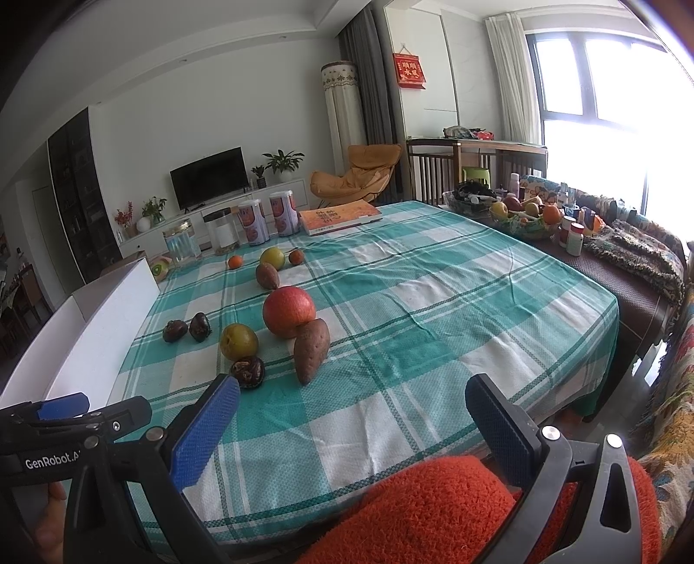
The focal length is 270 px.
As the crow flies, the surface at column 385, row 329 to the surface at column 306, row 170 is 3.00 m.
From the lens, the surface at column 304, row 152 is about 2.75 m away.
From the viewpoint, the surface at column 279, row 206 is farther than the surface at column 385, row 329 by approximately 0.33 m.
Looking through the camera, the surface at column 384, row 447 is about 0.20 m away.
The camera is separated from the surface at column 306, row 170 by 2.85 m.
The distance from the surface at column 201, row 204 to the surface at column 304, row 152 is 1.33 m.
